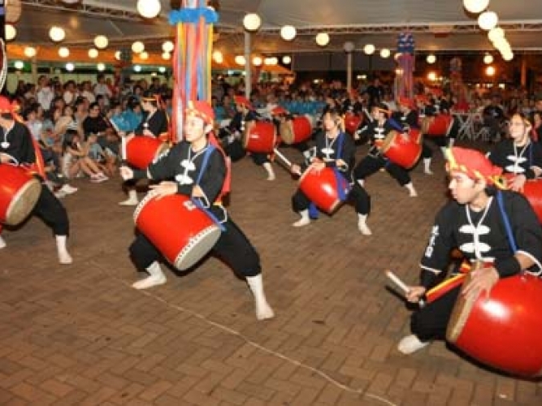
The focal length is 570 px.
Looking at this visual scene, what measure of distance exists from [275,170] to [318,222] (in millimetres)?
3827

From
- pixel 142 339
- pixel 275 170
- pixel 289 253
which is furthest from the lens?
pixel 275 170

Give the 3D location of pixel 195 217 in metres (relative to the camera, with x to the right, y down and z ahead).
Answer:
(-0.49, 0.09, 3.72)

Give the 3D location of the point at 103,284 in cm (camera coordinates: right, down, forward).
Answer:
(-139, 68, 474)

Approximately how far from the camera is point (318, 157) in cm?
622

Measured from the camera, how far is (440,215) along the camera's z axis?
3.28m

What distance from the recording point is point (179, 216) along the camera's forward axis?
371 centimetres

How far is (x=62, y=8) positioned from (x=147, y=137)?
176 inches

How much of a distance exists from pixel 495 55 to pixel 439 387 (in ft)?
77.2

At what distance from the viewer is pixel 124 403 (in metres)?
3.04

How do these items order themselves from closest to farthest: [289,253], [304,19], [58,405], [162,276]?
[58,405], [162,276], [289,253], [304,19]

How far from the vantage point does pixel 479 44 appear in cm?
1691

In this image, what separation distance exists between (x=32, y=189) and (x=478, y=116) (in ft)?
47.2

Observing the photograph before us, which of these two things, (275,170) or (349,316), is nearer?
(349,316)

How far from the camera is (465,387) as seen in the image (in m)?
3.25

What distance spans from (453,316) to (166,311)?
2204 mm

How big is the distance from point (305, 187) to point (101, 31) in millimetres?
10465

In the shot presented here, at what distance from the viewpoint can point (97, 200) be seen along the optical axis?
7.81m

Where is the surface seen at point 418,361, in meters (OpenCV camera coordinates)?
(0.92, 0.99, 3.53)

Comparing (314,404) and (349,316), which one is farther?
(349,316)

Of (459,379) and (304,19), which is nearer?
(459,379)

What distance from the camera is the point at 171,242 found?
12.2 feet

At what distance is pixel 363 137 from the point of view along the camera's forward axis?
349 inches
